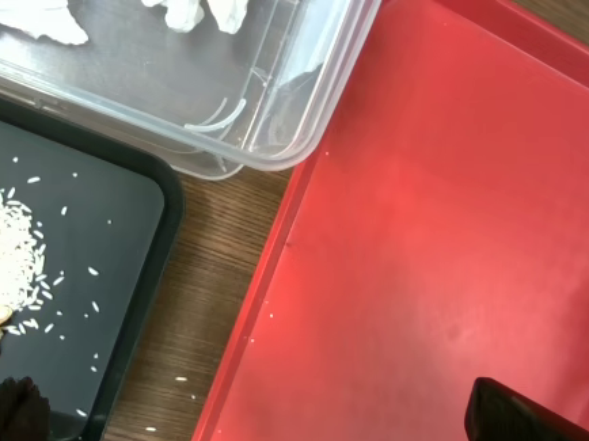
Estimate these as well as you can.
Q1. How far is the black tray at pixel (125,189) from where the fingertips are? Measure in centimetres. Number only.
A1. 18.3

